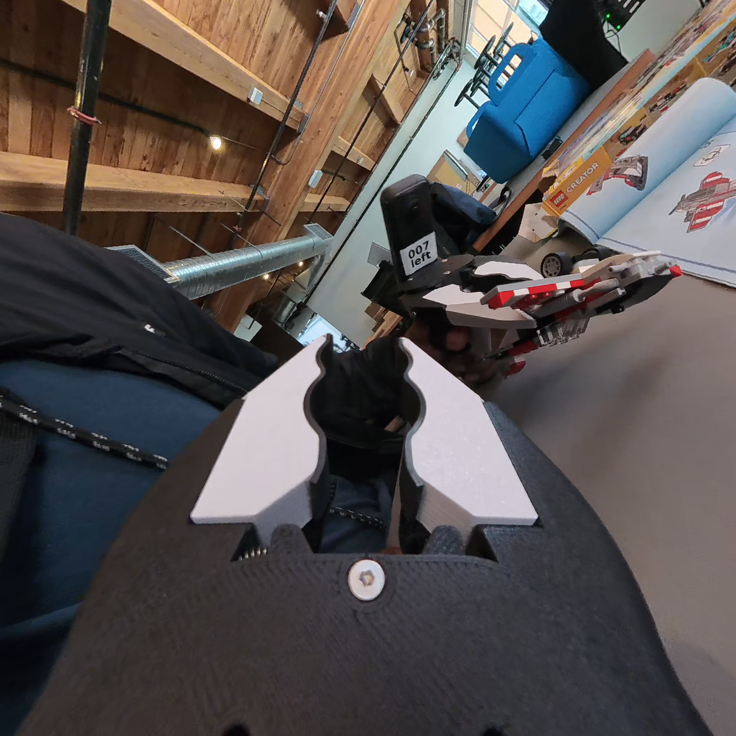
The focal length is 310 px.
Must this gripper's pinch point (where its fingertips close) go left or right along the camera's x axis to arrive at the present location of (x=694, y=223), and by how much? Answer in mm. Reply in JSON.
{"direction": "right", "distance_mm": 225}

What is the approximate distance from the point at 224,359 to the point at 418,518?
1.165 ft

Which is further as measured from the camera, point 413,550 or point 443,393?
point 413,550

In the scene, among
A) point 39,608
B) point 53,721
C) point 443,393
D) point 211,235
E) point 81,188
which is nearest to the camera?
point 53,721

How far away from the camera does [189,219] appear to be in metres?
3.907

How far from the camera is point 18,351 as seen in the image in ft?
0.734

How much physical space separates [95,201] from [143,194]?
41.9 centimetres

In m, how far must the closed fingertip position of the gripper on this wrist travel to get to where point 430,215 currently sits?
0.190

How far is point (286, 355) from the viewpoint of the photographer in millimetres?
2532

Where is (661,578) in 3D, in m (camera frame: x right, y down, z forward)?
(0.105, 0.075, 0.110)

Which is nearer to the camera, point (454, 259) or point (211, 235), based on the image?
point (454, 259)

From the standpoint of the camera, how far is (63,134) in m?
2.275

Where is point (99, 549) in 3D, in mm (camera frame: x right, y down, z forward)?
(-158, 107, 182)

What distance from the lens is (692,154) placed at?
0.865 feet

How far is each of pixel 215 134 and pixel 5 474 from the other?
14.464 ft

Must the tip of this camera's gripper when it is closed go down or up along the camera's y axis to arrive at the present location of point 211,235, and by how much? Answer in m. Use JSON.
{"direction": "up", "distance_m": 1.873}

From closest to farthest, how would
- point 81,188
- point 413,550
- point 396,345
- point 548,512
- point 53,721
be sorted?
1. point 53,721
2. point 548,512
3. point 396,345
4. point 413,550
5. point 81,188

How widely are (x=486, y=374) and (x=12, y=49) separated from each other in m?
3.229

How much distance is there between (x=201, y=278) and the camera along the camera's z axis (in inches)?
130.17

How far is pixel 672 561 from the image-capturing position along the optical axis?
0.111 m

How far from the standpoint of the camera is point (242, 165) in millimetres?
4109

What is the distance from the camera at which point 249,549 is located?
6.2 centimetres

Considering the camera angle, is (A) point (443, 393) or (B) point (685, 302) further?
(B) point (685, 302)

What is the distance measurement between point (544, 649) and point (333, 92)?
17.606 feet

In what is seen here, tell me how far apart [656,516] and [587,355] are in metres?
0.122

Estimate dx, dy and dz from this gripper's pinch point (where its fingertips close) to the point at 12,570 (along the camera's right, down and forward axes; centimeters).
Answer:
(-18.1, 11.9, 0.6)

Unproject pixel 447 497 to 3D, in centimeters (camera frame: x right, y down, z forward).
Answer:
(1.7, 2.8, 6.8)
